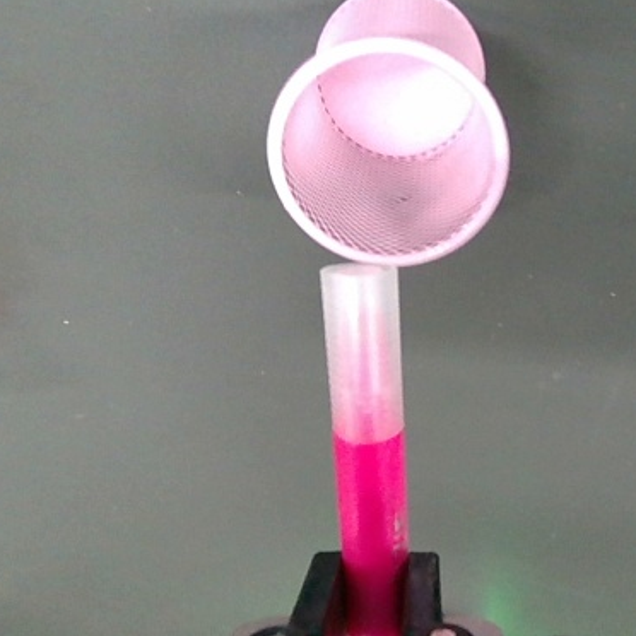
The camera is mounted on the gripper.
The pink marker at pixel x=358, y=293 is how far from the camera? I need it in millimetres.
Its depth is about 129 mm.

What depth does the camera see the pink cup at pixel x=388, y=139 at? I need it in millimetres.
It's about 338 mm away.

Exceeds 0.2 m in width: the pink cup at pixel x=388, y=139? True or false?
False.

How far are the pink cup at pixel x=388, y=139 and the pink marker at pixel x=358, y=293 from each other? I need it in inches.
approx 9.2 in

